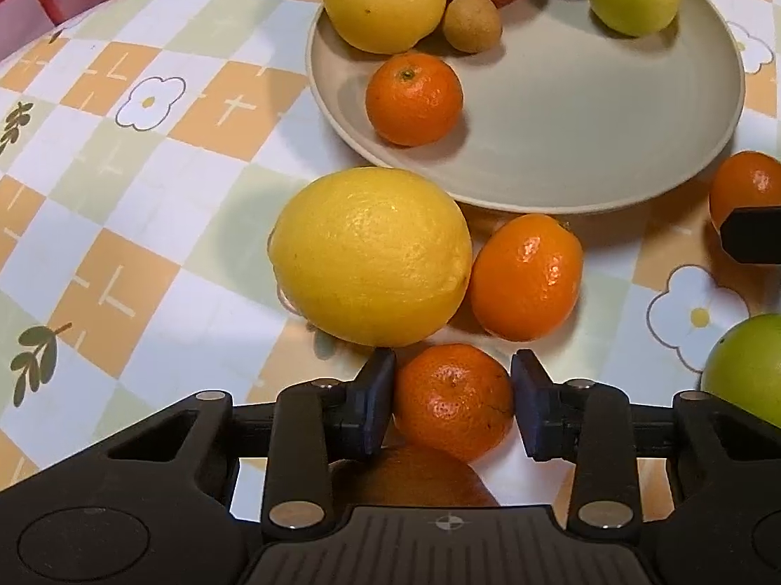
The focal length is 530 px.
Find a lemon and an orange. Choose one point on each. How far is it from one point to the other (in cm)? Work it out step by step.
Lemon: at (369, 251), depth ≈ 14.1 cm
Orange: at (525, 280), depth ≈ 15.5 cm
Difference across the image ≈ 4.5 cm
Depth difference = 15.5 - 14.1 = 1.4 cm
Total distance = √(difference across the image² + depth difference²) = √(4.5² + 1.4²) = 4.7 cm
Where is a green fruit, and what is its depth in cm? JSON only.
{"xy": [770, 365], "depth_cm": 12.7}
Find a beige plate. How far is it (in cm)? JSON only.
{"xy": [580, 118], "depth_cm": 21.8}
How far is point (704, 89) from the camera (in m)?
0.214
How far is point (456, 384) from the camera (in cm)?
13.9
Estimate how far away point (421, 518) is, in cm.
6.1
